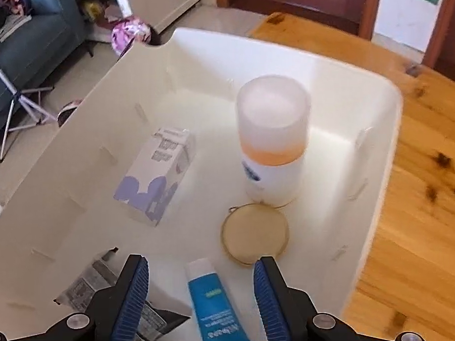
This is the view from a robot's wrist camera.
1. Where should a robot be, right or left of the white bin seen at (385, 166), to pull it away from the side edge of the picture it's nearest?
left
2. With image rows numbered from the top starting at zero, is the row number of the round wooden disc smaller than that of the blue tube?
yes
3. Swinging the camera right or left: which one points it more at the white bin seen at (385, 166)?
right
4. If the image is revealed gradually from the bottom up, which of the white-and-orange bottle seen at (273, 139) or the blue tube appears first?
the blue tube
